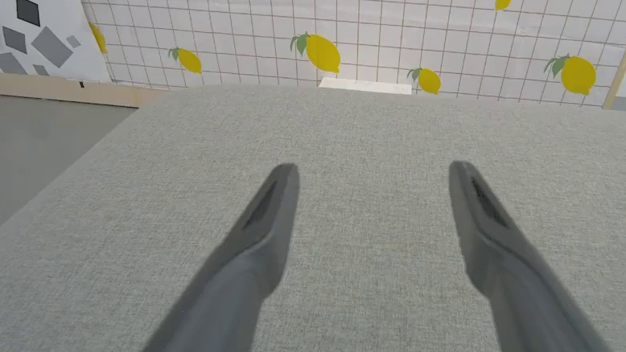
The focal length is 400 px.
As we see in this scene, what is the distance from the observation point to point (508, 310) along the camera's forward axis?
85mm

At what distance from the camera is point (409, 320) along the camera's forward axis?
0.210m

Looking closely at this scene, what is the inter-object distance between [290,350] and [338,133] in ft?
0.673

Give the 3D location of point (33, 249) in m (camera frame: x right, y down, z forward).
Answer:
(-0.182, 0.048, 0.279)

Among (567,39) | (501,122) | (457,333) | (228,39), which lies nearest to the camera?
(457,333)

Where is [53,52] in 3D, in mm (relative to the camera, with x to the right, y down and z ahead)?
(-683, -327, 1087)

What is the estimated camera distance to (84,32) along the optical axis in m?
1.026

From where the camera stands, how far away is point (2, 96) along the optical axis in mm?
1237

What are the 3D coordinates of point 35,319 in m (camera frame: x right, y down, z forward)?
(-0.152, 0.078, 0.235)

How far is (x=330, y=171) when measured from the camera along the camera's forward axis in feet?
1.026

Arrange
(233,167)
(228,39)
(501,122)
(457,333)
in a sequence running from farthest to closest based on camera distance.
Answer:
(228,39) → (501,122) → (233,167) → (457,333)

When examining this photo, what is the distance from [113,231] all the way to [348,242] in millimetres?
159

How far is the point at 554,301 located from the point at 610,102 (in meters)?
1.010

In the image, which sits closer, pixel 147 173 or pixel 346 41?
pixel 147 173

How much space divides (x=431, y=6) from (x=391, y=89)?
208 millimetres

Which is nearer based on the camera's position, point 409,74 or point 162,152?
point 162,152

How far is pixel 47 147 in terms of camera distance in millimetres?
1041

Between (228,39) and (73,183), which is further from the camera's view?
(228,39)

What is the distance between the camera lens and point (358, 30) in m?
0.877

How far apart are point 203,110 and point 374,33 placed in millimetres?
573

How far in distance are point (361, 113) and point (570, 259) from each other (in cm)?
22.5

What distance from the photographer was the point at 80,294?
0.245 m

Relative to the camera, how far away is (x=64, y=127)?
3.629 ft
